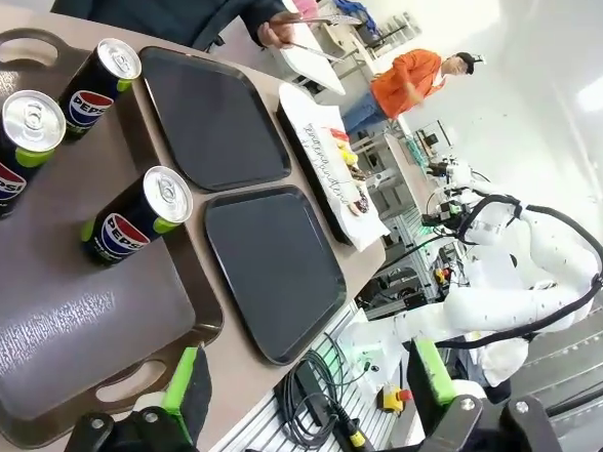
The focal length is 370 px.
Operator: If you stretched a string from pixel 163,286 straight to pixel 202,191, how long would it be? Tell me briefly.
Robot: Around 0.171 m, point to point.
Operator: Give me the range from the camera to pixel 567,202. Tell me briefly.
Robot: Close to 2.827 m.
Operator: Pixel 460,192 — depth? Answer in a sentence.
Robot: It's 1.024 m away.
Operator: Pixel 202,191 or pixel 163,286, which one's closer? Answer in a sentence.
Robot: Pixel 163,286 sits closer.
Operator: I need to know: is pixel 141,145 nearer the camera than pixel 457,103 is? Answer yes or no.
Robot: yes
